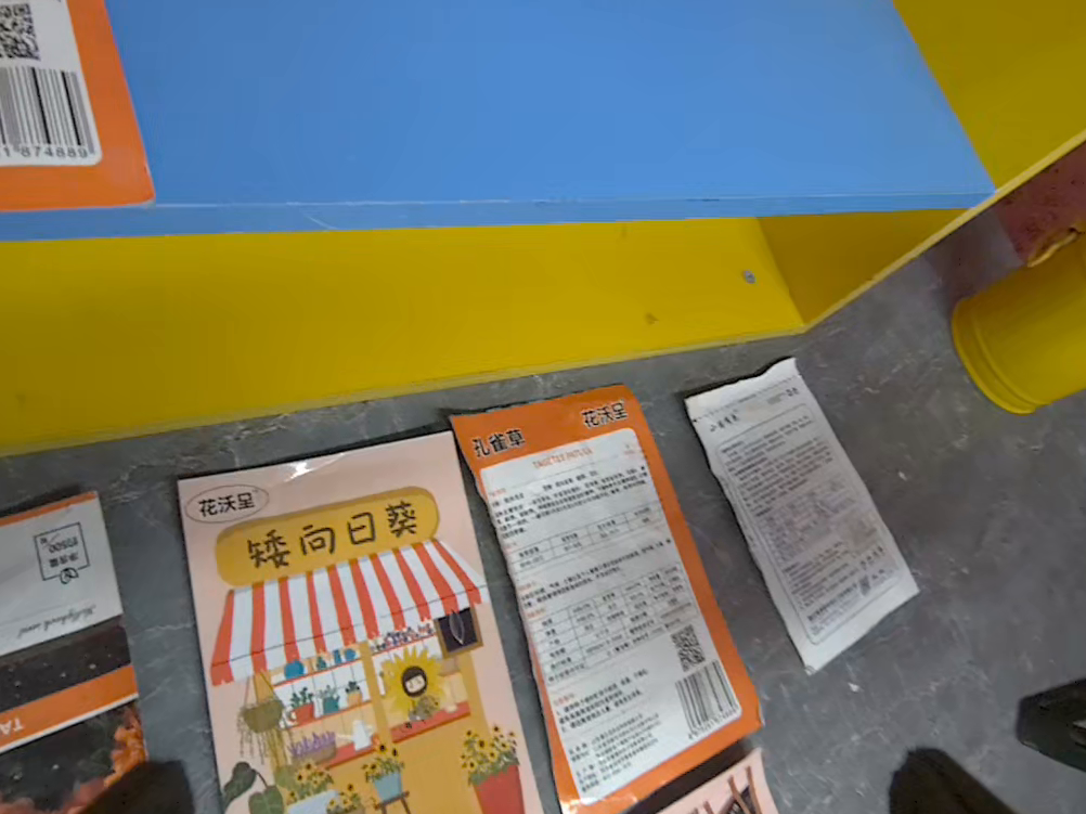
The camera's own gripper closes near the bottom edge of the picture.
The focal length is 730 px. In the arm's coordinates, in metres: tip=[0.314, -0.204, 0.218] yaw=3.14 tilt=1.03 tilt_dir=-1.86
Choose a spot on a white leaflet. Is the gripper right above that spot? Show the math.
White leaflet: at (799, 514)
Where the gripper would land: (301, 796)
Gap right in the image ≈ 0.250 m
Gap up in the image ≈ 0.128 m
Image right, in the arm's axes = (cos(yaw), sin(yaw)) = (cos(3.14), sin(3.14)) = (-1.000, 0.002)
Image up, in the arm's axes = (-sin(yaw), cos(yaw)) = (-0.002, -1.000)
Move = gap right × image right + gap up × image up = 0.250 × (-1.000, 0.002) + 0.128 × (-0.002, -1.000) = (-0.250, -0.128) m
New position = tip + move = (0.314, -0.204) + (-0.250, -0.128) = (0.064, -0.332) m
Distance to move = √((-0.250)² + (-0.128)²) = 0.281 m
Lined up (within 0.02 m)? 0.281 ≥ 0.02, so no
